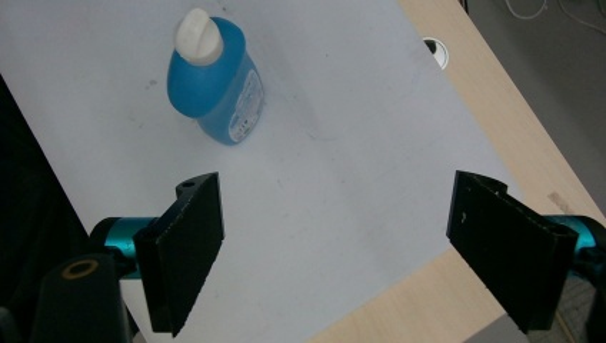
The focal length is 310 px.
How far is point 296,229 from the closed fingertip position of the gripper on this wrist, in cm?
28.7

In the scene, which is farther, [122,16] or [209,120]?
[122,16]

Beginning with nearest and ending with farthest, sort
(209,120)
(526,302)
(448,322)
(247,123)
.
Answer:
1. (526,302)
2. (209,120)
3. (247,123)
4. (448,322)

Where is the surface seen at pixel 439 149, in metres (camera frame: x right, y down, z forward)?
(0.180, -0.029, 0.407)

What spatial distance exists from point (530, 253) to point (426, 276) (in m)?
0.368

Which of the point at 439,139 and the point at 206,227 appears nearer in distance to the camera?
the point at 206,227

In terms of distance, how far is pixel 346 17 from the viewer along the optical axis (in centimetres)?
41.9

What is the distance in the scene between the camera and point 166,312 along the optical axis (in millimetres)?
69

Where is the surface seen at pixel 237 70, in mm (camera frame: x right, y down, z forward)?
(-52, -81, 252)

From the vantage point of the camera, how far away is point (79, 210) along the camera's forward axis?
387 mm

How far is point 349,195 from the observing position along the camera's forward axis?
397 mm

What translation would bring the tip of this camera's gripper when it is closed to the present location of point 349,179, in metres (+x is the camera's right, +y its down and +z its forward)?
(0.051, 0.004, 0.287)

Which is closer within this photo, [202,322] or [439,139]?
[202,322]

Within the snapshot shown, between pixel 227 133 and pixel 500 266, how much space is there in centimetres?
29.8

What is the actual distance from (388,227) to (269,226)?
15.0 cm

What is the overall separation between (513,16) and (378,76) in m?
1.058

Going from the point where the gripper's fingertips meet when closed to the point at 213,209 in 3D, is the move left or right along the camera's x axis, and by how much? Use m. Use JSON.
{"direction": "left", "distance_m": 0.036}

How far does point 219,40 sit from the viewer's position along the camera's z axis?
0.726 feet

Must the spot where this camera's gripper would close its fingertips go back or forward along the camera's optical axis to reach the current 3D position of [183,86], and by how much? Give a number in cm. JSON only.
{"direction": "forward", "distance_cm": 12.6}

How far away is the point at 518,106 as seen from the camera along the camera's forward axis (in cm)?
43.6

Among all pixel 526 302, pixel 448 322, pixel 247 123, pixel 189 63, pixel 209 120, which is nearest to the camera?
pixel 526 302

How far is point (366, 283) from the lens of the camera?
38.8 centimetres

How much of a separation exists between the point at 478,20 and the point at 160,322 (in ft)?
4.478

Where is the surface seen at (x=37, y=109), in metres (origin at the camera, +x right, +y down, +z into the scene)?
(-0.341, -0.080, 0.397)

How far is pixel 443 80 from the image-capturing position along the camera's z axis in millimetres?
415

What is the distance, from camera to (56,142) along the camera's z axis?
1.292 ft

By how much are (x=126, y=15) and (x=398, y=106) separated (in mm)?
382
